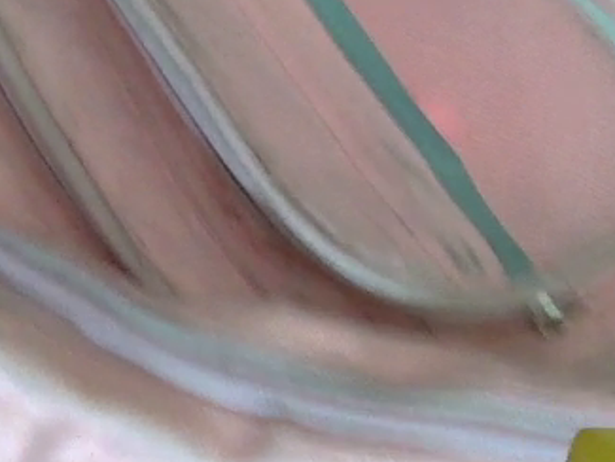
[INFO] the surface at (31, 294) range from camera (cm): 16.1
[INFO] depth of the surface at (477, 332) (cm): 20.5
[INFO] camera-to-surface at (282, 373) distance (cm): 16.5
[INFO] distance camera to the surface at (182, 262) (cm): 19.0
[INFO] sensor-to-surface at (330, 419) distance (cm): 16.9
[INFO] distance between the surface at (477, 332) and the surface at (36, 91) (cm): 13.5
